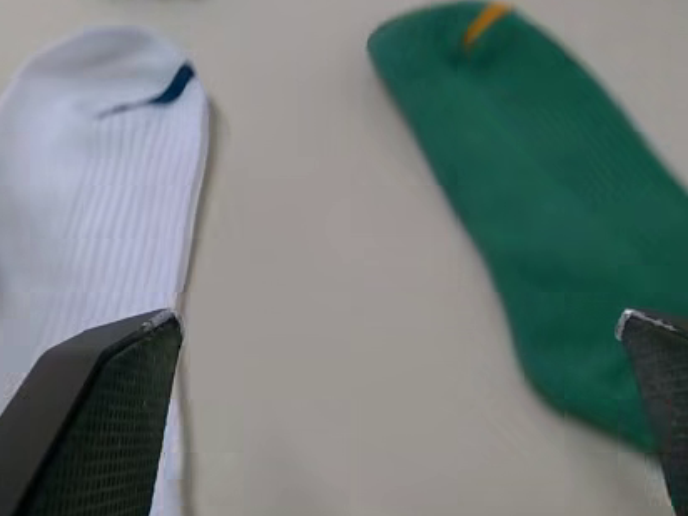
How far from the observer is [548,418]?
18.1 centimetres

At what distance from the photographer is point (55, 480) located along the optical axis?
0.198ft

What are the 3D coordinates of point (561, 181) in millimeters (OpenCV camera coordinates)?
(78, -27, 232)

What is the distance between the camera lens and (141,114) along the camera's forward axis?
0.858 feet

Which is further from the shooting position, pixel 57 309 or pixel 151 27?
pixel 151 27

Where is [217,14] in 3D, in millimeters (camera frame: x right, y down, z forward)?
(-60, -116, 311)

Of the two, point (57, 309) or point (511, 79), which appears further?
point (511, 79)

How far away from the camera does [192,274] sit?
21.3 cm

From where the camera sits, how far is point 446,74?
0.266 m

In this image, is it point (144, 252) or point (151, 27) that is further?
point (151, 27)

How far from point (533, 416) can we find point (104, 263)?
0.467ft

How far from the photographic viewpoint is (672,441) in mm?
88

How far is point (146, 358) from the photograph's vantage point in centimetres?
8.6

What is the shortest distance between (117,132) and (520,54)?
6.56 inches

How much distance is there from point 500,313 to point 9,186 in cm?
17.9

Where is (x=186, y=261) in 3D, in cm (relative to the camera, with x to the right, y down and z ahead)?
(-5.2, 0.1, 21.6)

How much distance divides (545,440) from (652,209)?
9.7cm

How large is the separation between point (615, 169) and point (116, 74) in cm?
20.6

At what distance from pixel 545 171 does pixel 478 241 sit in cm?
4.0

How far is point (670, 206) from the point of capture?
8.82 inches

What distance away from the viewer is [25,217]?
0.226 metres
